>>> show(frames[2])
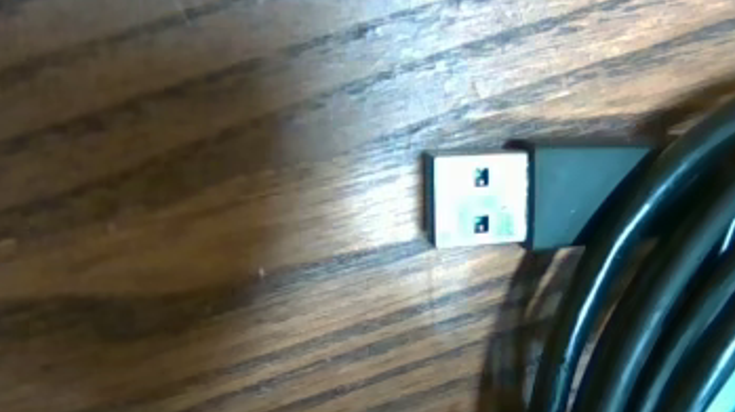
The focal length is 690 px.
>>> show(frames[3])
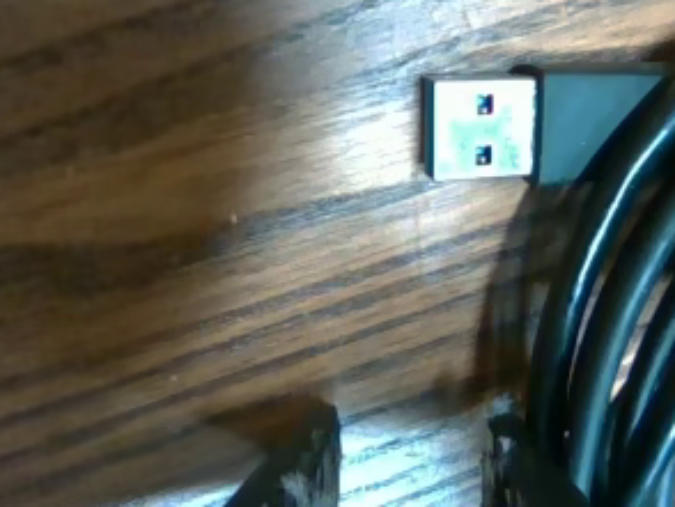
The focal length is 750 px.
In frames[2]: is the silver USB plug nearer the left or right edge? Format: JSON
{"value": "right"}
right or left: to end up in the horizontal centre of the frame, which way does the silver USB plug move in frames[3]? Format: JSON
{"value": "left"}
